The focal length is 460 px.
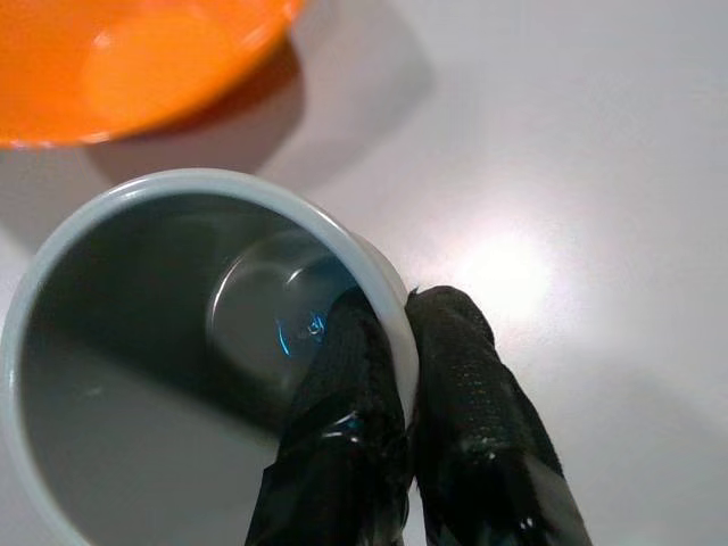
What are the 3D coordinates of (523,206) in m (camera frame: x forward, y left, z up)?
(0.177, -0.060, 0.024)

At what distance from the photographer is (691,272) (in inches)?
6.45

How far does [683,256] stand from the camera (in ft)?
0.544

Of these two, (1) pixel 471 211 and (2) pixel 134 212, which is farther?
(1) pixel 471 211

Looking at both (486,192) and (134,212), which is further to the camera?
(486,192)

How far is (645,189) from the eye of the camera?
17.4 cm

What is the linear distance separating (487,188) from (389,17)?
101 millimetres

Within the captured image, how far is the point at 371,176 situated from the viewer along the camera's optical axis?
0.188 meters

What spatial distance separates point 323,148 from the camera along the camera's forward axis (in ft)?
0.641

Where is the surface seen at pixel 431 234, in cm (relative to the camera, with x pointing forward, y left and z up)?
(17.8, -2.5, 1.3)

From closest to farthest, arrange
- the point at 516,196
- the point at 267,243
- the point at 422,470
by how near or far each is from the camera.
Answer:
the point at 422,470, the point at 267,243, the point at 516,196

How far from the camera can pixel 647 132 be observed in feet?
0.594

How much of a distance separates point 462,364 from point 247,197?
0.136 feet

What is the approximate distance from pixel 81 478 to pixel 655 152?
0.674 feet

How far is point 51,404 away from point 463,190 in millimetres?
148

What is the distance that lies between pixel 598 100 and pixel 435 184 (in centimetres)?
7.7

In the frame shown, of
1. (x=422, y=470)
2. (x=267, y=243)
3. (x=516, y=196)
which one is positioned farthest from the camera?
(x=516, y=196)

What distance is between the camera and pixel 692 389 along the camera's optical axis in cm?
15.2

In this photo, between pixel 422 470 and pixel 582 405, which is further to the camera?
pixel 582 405

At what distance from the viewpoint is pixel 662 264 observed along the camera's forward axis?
0.166 metres

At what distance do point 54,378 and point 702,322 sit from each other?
0.613 ft

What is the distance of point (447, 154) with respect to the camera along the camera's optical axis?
18.7cm

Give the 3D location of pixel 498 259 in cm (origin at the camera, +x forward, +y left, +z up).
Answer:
(17.2, -4.9, 0.3)
